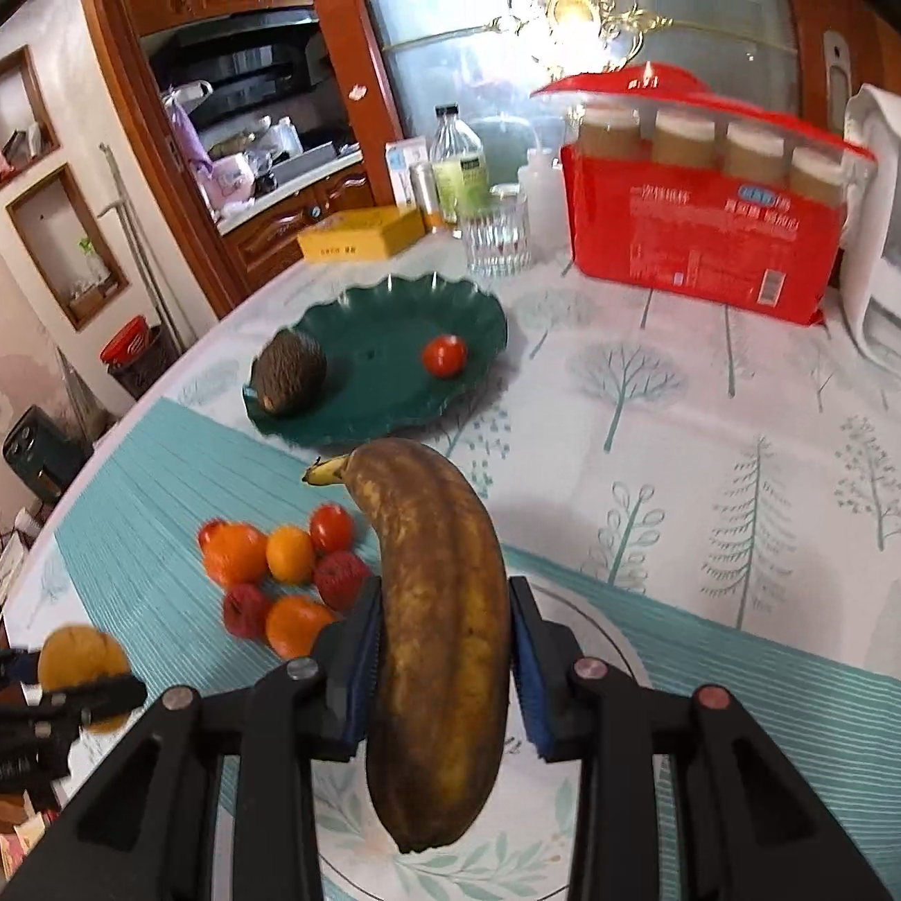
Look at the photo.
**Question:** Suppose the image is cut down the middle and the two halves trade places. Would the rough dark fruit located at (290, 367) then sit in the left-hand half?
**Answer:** No.

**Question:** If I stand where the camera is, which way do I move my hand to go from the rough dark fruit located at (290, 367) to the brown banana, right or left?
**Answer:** Right.

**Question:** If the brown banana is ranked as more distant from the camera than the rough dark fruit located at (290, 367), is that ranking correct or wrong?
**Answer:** Wrong.

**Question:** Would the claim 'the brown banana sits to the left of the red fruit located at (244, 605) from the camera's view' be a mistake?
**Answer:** Yes.

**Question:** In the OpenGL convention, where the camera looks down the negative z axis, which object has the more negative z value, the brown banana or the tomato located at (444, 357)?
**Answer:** The tomato.

